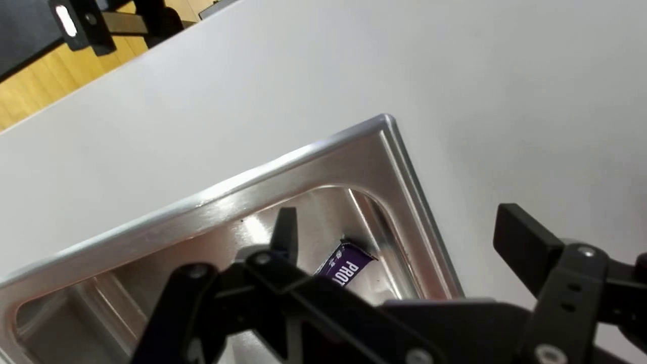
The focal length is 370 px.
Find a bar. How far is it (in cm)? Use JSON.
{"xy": [349, 262], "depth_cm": 31.6}
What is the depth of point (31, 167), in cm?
31.1
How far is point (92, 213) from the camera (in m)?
0.32
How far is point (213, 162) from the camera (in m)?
0.29
